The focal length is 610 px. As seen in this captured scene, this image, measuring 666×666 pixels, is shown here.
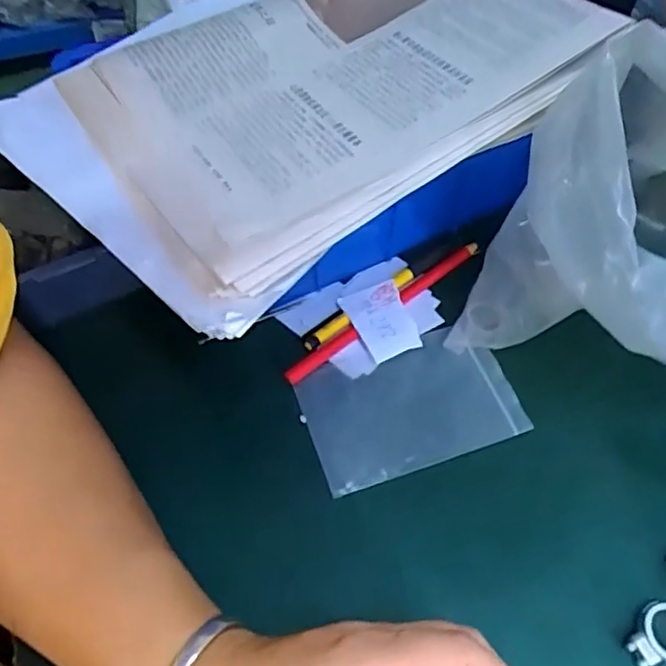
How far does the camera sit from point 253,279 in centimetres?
27.8

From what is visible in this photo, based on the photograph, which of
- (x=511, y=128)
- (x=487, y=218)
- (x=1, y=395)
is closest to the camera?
(x=1, y=395)

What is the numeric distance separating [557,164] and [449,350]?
0.137m

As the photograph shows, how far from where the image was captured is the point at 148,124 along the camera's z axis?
1.214 ft

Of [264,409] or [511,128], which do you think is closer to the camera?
[511,128]

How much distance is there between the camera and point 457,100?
0.332 metres

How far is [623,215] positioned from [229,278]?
0.568ft

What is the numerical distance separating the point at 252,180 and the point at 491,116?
133mm

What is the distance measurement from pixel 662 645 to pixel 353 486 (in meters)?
0.167

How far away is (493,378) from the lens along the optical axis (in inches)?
14.75

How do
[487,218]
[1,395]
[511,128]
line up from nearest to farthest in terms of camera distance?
[1,395], [511,128], [487,218]

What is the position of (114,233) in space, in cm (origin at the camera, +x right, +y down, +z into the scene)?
(-11.1, -5.1, 31.4)

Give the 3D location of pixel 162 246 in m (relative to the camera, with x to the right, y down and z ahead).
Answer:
(-0.085, -0.043, 0.306)

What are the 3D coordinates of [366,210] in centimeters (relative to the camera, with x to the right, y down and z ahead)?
(1.6, -6.0, 29.3)

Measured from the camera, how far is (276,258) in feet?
0.918

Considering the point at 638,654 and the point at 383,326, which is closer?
the point at 638,654

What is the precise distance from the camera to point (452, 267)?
42.1cm

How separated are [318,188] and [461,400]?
154 mm

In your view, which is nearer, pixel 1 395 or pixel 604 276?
pixel 604 276

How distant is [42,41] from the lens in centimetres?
223.4

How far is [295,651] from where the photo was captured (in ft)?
0.752

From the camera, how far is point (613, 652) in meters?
0.297

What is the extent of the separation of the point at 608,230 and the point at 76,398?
265 mm
